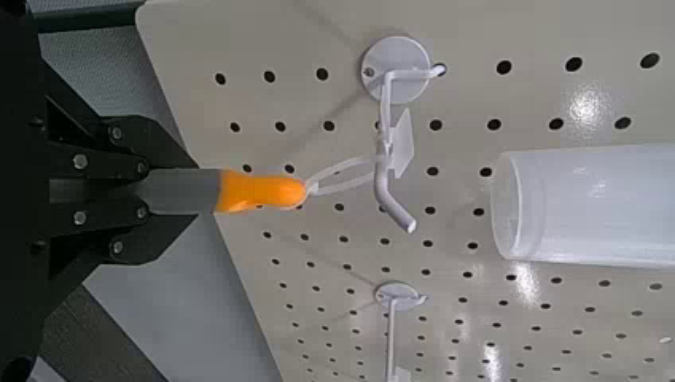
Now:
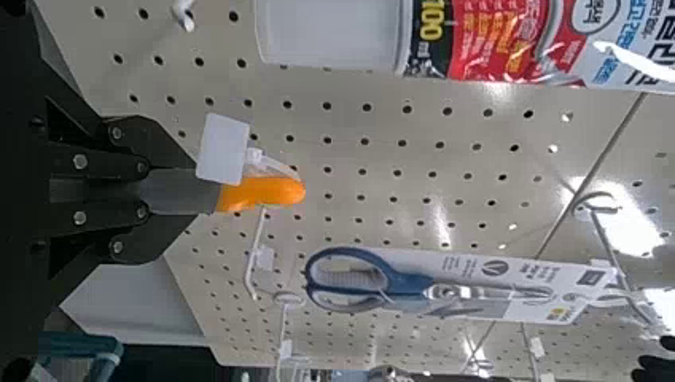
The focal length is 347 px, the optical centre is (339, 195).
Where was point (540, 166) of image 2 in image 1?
out of view
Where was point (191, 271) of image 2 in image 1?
[294, 359]
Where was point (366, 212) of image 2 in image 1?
[508, 317]
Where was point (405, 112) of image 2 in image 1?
hidden
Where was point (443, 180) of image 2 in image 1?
[618, 289]
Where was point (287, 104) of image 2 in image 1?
[429, 209]
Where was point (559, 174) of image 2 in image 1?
out of view
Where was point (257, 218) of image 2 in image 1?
[374, 317]
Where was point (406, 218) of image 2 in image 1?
[559, 326]
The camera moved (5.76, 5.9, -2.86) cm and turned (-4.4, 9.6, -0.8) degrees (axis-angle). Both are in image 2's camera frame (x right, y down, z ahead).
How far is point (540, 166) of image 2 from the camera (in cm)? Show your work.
In image 1: out of view, so can't triangulate
Depth ≈ 27.6 cm
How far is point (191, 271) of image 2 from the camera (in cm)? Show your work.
In image 1: (294, 359)
Lens distortion: small
With the camera's turn undone = (294, 359) rotated by (4.4, -9.6, 0.8) degrees = (233, 332)
Parallax in y = 332 - 271 = 61 px
Pixels from centre = 332 - 195 = 137 px
Depth = (focal length × move down - pixels from centre × move ahead) / parallax = (347 × 5.9 - 137 × (-2.86)) / 61 = (2047.3 - (-391.82)) / 61 = 2439.12 / 61 = 40.0 cm
